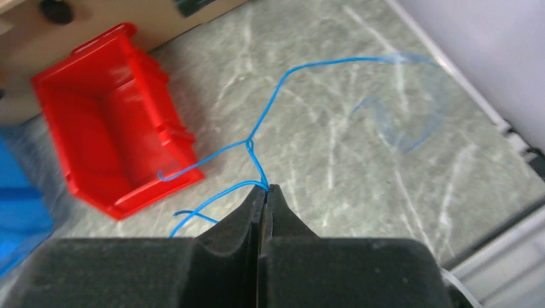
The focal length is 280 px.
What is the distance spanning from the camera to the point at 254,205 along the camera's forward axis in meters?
0.106

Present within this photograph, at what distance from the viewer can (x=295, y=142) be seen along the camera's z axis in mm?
339

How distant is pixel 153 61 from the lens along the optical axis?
32.7 cm

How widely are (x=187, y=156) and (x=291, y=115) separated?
13.2 cm

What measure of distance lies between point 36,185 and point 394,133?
476mm

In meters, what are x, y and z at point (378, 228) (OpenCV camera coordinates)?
(0.116, 0.086, 0.318)

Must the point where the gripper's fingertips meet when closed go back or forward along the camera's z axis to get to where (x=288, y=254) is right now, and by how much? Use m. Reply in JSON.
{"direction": "back", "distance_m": 0.118}

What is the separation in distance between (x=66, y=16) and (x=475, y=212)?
0.455m

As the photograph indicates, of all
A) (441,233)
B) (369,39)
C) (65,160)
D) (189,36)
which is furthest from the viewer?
(189,36)

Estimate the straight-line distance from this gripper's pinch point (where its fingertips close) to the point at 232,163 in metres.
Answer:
0.204

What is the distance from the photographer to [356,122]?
33.2cm

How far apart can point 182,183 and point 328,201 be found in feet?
0.554

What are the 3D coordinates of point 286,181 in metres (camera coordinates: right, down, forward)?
(0.011, 0.034, 0.336)

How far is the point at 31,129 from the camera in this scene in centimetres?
38.9

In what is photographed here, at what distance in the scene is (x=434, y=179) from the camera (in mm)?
315

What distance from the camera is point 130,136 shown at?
36.5 cm

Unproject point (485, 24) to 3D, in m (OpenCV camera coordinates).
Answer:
(0.214, -0.132, 0.284)

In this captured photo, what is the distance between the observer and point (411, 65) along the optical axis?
1.084ft

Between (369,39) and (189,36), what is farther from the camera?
(189,36)

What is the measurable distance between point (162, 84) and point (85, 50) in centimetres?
8.5

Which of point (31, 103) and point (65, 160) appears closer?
point (65, 160)

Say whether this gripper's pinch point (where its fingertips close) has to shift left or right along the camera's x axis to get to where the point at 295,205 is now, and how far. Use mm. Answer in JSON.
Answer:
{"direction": "right", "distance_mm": 27}

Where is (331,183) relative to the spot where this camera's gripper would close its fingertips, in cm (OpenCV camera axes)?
(7.0, 1.8, 18.0)

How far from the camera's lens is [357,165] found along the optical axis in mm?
327

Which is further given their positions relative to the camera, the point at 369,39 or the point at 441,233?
the point at 369,39

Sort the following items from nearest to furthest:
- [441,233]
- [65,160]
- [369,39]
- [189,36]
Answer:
[65,160], [441,233], [369,39], [189,36]

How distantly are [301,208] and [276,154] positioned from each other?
0.070 m
